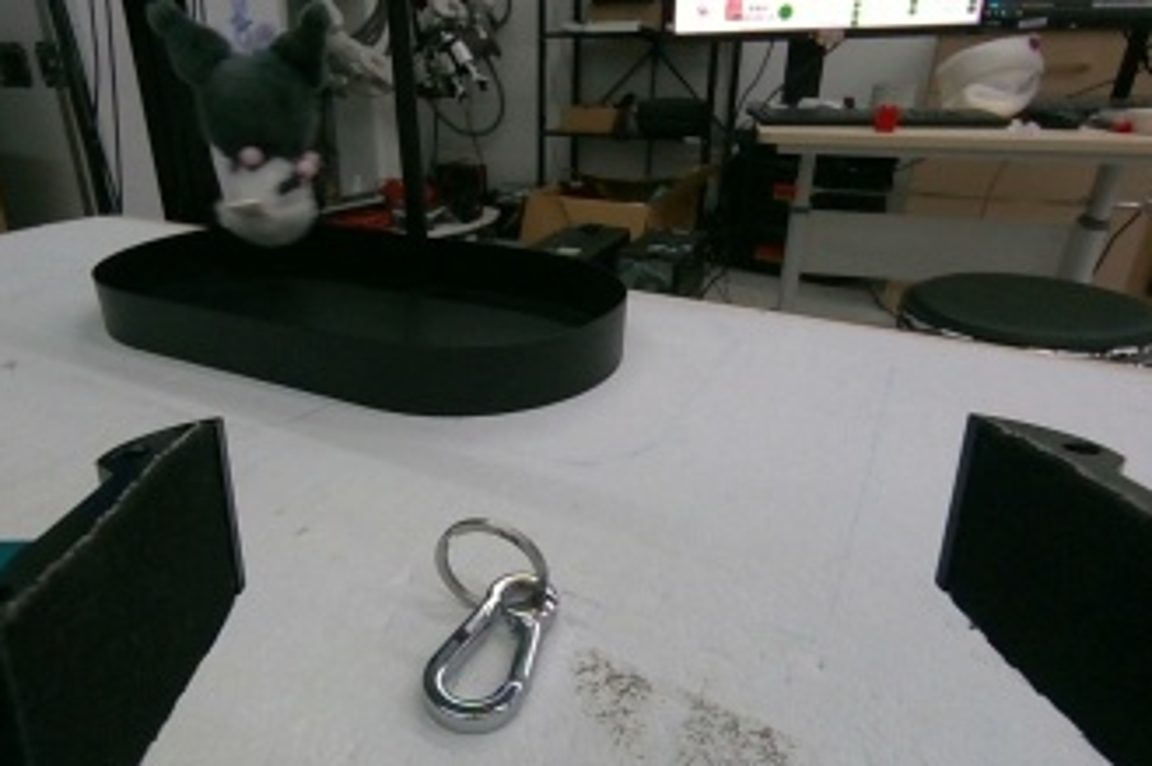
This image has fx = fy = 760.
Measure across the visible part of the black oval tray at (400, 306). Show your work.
True span ~ 25.3 cm
Edges: (100, 287), (622, 349)
Span in the image = sqrt((622 - 100)**2 + (349 - 287)**2) = 526 px
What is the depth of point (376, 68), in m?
2.808
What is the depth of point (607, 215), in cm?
253.4
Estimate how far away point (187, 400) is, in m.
0.320
